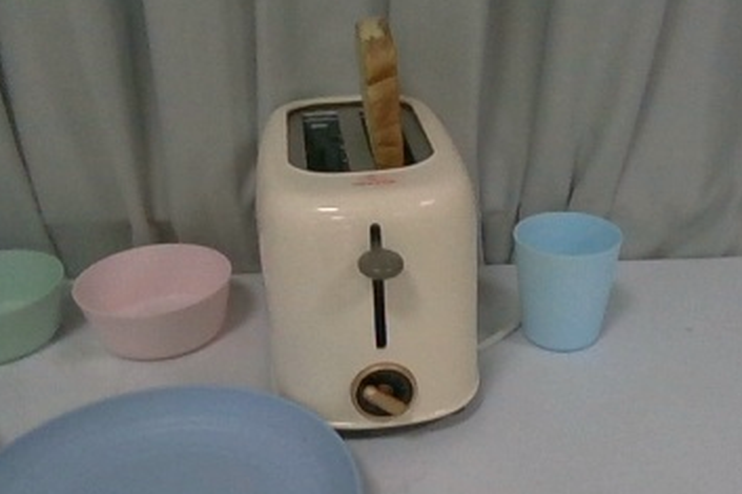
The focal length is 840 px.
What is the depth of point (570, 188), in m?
0.683
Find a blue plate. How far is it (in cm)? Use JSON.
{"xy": [246, 484], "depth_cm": 49.2}
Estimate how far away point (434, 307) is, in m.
0.491
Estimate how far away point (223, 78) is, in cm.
61.6
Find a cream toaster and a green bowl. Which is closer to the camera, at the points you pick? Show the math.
Cream toaster: pixel (368, 249), depth: about 46.6 cm
Green bowl: pixel (3, 289), depth: about 68.1 cm
Depths: 46.6 < 68.1
Closer: cream toaster
